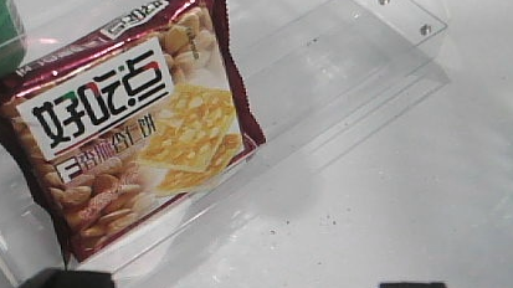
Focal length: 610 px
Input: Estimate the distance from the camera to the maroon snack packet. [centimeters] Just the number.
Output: 32.9
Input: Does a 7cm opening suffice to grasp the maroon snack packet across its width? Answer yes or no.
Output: No.
